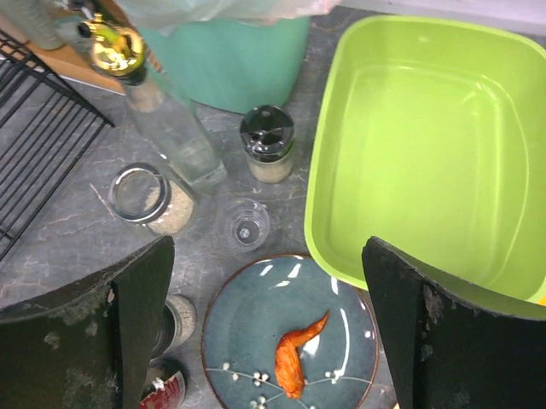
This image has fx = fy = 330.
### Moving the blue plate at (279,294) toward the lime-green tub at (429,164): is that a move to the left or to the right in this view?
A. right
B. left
A

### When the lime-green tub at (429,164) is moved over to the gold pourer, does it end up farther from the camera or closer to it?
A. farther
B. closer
B

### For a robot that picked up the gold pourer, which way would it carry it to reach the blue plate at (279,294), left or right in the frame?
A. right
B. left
A

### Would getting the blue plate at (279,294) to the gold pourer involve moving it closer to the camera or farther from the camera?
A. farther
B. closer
B

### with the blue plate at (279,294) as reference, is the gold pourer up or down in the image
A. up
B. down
A

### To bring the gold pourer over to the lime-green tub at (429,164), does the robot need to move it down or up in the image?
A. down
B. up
A

